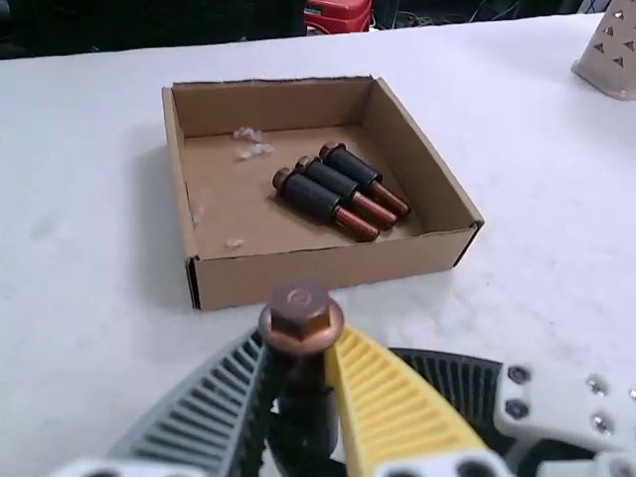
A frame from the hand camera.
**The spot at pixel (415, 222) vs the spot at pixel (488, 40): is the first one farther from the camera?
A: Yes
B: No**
B

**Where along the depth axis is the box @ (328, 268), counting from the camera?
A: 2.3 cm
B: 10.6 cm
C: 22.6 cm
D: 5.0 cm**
C

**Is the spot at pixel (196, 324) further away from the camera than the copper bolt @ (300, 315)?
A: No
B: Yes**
B

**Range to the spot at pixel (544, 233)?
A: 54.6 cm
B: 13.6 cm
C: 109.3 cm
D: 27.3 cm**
D

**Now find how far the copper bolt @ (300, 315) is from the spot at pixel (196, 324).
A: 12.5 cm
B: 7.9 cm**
A

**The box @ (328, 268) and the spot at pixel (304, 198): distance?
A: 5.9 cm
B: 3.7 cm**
A

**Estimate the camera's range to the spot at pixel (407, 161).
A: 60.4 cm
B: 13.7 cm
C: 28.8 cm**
C

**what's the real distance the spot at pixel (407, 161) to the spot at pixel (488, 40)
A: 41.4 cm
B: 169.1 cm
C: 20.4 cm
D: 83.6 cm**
C

